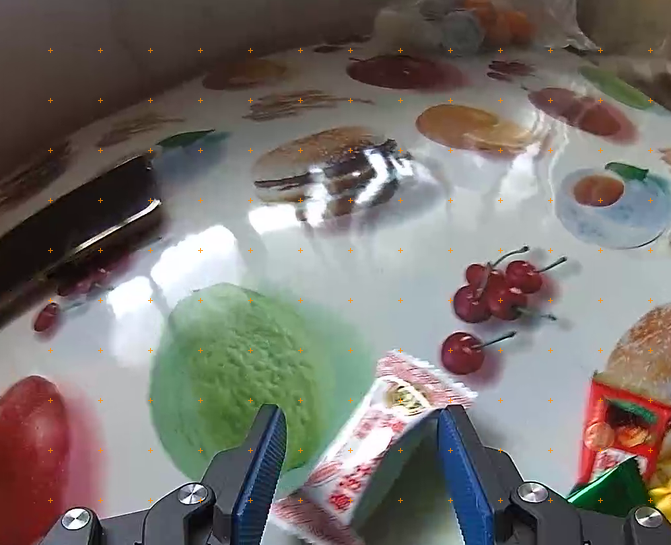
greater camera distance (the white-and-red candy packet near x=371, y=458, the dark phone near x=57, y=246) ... the dark phone
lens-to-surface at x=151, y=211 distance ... 20.5 centimeters
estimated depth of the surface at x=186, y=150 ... 25.7 centimeters
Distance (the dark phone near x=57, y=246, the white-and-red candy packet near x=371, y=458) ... 20.8 centimeters
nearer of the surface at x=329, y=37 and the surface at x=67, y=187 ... the surface at x=67, y=187
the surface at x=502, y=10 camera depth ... 32.7 centimeters
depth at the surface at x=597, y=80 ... 32.4 centimeters
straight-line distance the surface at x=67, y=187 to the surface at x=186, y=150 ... 10.0 centimeters
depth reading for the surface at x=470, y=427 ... 9.9 centimeters
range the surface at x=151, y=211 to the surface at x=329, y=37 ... 30.1 centimeters
